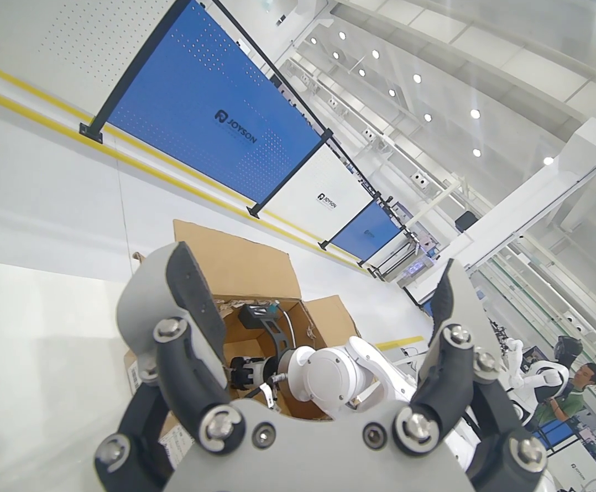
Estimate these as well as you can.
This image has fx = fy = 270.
farther-by point (85, 230) vs the box @ (247, 257): 0.7 metres
camera range to point (100, 94): 1.7 metres
the box @ (247, 257) / point (100, 94) distance: 1.9 metres
Distance (point (308, 198), point (94, 26)): 2.2 metres
depth at point (415, 132): 8.4 metres
range to point (94, 26): 1.4 metres
point (308, 198) observed depth: 3.1 metres
nearer item, point (510, 104) vs point (324, 289): point (324, 289)
